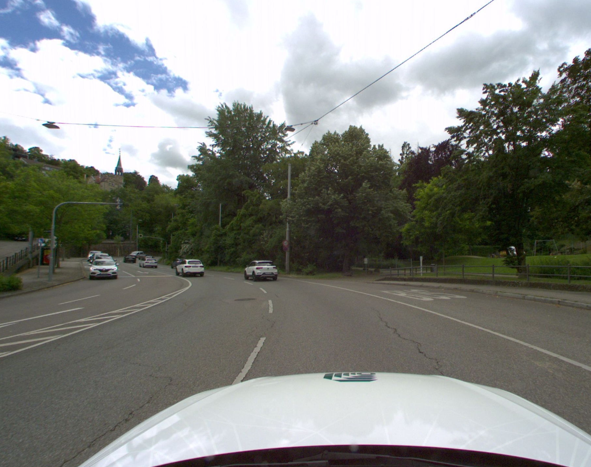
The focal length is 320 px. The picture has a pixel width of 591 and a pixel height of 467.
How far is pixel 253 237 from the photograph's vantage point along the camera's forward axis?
135 feet

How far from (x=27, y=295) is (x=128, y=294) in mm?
6035

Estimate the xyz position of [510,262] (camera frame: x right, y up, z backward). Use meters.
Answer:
(10.97, -1.43, -14.64)

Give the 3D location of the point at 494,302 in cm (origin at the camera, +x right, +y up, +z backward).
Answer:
(632, -213, -909)

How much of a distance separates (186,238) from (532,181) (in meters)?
60.4

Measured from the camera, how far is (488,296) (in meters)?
10.6

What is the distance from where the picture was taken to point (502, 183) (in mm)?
13789

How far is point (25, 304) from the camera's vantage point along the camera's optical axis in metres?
15.0

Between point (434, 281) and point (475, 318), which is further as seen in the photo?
point (434, 281)

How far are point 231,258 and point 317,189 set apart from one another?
20.2m

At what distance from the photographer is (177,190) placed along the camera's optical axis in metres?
69.1

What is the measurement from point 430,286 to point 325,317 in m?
9.05

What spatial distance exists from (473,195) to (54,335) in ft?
56.1

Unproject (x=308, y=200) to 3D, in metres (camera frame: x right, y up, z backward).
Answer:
(1.29, 2.65, -26.94)

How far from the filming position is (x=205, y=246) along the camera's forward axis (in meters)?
50.0

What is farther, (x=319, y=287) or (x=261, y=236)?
(x=261, y=236)

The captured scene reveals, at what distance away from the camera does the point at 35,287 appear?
21.3 m

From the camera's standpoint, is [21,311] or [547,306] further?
[21,311]

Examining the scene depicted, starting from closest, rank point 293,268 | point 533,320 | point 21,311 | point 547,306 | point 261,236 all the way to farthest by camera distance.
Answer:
1. point 533,320
2. point 547,306
3. point 21,311
4. point 293,268
5. point 261,236

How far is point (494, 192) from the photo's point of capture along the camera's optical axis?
14327 mm

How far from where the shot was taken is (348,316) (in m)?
8.02

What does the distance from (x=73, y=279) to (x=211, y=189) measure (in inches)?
1287

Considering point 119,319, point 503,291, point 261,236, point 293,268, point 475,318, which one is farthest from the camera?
point 261,236
